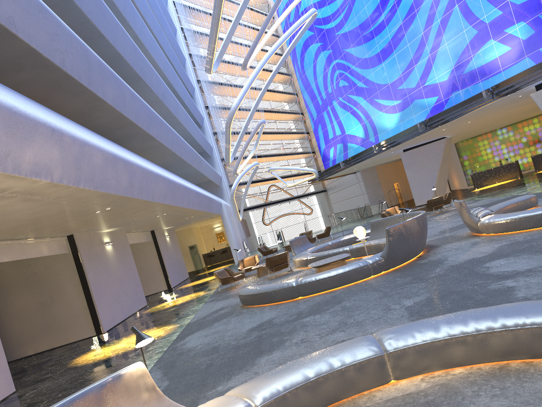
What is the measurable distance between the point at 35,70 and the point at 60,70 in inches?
21.7

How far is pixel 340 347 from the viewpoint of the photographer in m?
4.79

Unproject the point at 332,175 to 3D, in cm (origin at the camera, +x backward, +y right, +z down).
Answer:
(-3993, 520, -373)

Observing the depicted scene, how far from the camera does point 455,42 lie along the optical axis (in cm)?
2354

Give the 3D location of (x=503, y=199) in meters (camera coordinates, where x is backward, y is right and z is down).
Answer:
(-19.37, 9.61, -0.83)

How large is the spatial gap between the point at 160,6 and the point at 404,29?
17474 mm

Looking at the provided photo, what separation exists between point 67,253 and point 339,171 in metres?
25.4

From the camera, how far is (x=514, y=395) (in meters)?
3.69

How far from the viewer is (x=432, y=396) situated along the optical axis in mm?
4082

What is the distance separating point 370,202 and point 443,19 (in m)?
23.7

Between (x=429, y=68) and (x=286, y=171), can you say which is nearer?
(x=429, y=68)

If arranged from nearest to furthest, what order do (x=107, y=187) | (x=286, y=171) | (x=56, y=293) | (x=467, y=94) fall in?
(x=107, y=187) < (x=56, y=293) < (x=467, y=94) < (x=286, y=171)

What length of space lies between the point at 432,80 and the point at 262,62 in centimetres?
950

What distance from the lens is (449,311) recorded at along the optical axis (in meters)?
6.37

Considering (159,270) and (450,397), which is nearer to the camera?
(450,397)

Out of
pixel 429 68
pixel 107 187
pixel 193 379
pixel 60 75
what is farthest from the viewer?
pixel 429 68

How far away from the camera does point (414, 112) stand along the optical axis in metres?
28.0

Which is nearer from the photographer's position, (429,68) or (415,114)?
(429,68)

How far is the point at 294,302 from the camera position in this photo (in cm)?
1051

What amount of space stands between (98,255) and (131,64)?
6.90 m

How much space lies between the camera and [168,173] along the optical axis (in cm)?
1688

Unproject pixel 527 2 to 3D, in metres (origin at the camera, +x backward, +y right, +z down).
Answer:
(-19.39, 10.62, -8.94)

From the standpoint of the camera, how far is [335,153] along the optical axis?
38.7 m
